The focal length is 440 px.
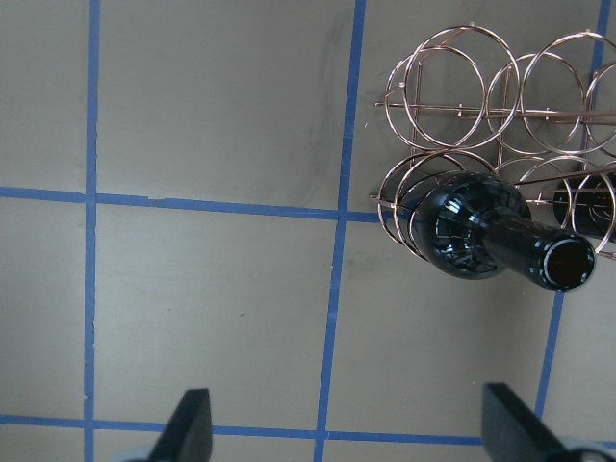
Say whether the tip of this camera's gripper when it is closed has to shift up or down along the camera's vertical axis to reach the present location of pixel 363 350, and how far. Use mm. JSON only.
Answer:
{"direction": "down", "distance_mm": 69}

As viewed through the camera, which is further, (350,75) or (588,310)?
(588,310)

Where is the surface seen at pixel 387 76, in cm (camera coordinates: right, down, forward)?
(7.1, -14.6, 42.7)

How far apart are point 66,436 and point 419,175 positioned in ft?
1.47

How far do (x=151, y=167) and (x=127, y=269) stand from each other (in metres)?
0.10

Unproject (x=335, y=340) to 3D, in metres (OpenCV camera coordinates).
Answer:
(0.023, 0.117, 0.465)

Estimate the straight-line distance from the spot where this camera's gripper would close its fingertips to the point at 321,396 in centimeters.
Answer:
33.6

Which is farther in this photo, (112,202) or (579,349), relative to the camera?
(579,349)

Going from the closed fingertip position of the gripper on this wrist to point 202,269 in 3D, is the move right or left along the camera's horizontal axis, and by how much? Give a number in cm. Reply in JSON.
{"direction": "left", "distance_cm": 12.2}

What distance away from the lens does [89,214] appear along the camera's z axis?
432mm

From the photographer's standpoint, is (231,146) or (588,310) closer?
(231,146)

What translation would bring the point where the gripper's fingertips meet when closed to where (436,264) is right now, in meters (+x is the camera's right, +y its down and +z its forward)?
(0.071, -0.036, 0.136)

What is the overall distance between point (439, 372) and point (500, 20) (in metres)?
0.36

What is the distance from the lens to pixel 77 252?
437 millimetres

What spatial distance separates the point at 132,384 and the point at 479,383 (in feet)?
1.21

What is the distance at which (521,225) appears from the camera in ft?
0.75

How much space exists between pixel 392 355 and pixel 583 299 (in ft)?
0.70

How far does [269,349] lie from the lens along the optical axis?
1.518ft

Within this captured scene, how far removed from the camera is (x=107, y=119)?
1.376 ft

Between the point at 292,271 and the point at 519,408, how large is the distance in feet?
1.10

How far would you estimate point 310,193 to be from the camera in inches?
17.31

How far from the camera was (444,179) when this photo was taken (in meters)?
0.31

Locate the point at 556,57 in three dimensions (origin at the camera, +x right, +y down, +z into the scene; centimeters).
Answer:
(22.4, -15.8, 40.8)

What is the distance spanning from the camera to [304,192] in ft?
1.44

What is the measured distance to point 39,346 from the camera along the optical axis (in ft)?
1.48
